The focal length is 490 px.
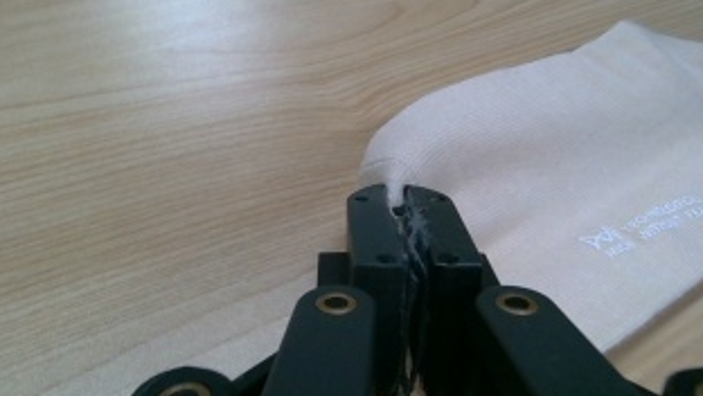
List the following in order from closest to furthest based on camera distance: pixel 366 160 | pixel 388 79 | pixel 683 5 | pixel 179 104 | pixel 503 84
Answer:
pixel 366 160 < pixel 503 84 < pixel 179 104 < pixel 388 79 < pixel 683 5

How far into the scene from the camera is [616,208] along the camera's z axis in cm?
14.7

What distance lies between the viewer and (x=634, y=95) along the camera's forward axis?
0.163 metres

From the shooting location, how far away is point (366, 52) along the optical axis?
0.191 metres

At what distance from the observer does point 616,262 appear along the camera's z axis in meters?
0.133

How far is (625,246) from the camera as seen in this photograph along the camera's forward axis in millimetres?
137

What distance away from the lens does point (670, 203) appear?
0.499 ft

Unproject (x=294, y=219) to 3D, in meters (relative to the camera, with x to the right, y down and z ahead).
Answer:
(-0.017, 0.006, 0.143)

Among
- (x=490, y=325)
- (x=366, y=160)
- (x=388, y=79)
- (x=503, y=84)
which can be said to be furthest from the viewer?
(x=388, y=79)

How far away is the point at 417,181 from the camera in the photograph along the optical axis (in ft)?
0.372

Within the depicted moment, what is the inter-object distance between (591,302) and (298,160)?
9.3 cm

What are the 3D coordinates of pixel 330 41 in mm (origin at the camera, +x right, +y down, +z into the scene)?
(-8, -60, 191)

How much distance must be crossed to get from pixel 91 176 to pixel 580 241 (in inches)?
5.52

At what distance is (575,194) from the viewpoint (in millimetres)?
145

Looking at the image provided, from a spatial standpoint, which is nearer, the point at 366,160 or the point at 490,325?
the point at 490,325

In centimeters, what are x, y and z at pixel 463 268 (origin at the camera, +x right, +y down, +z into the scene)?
(1.7, 1.1, 7.6)

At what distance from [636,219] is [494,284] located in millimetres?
87

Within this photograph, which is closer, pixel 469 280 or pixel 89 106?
pixel 469 280

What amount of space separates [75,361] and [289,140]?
0.285 ft

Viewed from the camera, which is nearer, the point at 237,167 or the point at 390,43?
the point at 237,167

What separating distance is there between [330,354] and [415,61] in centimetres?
15.2

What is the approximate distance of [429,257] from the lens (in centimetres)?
8.0

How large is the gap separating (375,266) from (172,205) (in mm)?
83
